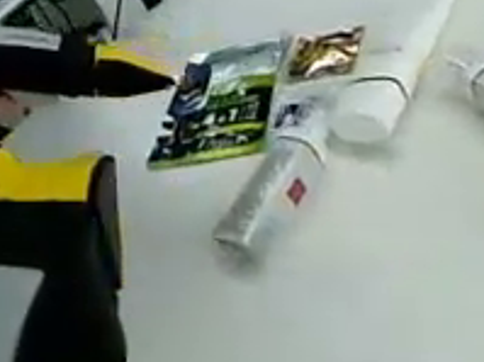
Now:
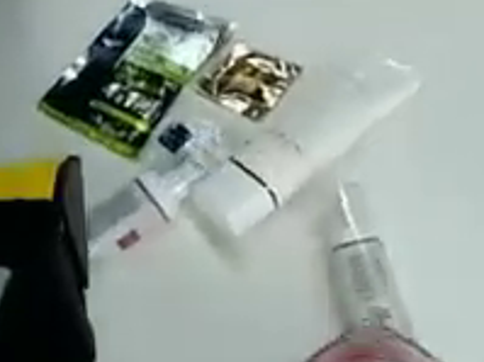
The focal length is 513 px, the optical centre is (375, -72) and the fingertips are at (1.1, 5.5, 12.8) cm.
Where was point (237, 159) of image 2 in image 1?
[353, 80]
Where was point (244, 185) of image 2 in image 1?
[373, 89]
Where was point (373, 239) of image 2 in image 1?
out of view
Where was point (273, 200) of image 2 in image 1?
[402, 89]
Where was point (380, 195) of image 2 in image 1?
[480, 42]
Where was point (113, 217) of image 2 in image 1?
[273, 171]
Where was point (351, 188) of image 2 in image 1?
[456, 50]
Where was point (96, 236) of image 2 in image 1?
[265, 195]
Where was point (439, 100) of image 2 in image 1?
out of view
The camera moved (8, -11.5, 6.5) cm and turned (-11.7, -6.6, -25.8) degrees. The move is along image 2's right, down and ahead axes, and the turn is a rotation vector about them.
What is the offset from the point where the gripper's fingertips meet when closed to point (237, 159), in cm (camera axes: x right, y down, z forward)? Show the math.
Same point in image 1: (353, 80)
Lens distortion: too large to triangulate
Estimated depth ≈ 28.3 cm
Right of the camera ≈ -8.4 cm
Down from the camera ≈ 14.2 cm
Offset = (right, down, depth) - fingertips = (-8.4, 14.2, 28.3) - (1.1, 5.5, 12.8) = (-9.5, 8.7, 15.5) cm
Between the fingers? no
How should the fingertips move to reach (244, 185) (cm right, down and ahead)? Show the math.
Same point in image 1: (373, 89)
Lens distortion: too large to triangulate
Estimated depth ≈ 26.5 cm
Right of the camera ≈ -7.6 cm
Down from the camera ≈ 15.1 cm
Offset = (right, down, depth) - fingertips = (-7.6, 15.1, 26.5) - (1.1, 5.5, 12.8) = (-8.7, 9.6, 13.7) cm
Between the fingers? no
